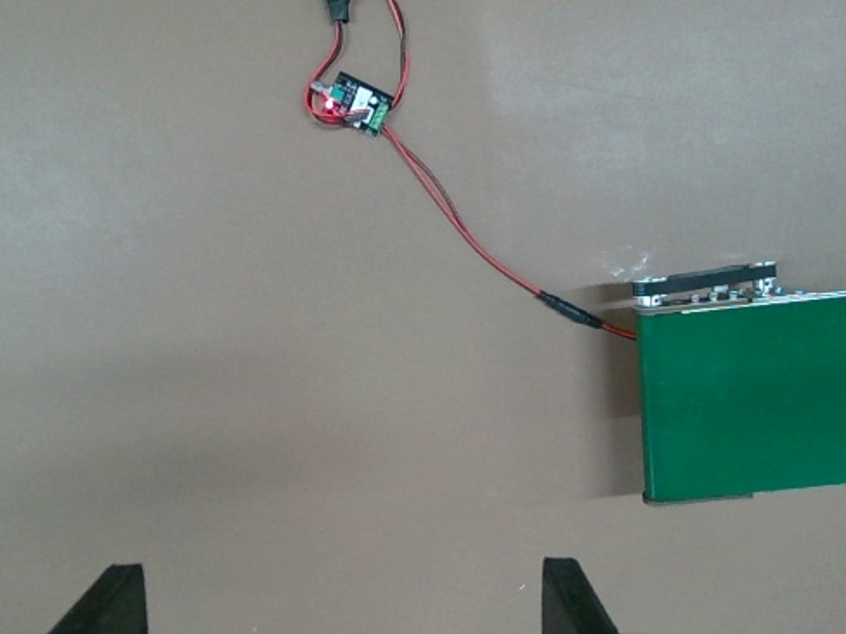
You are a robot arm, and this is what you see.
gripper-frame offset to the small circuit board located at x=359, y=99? Left by 0.6 inches, up by 8.2 inches and forward by 15.5 inches.
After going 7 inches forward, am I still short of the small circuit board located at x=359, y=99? Yes.
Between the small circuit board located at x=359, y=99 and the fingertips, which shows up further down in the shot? The fingertips.
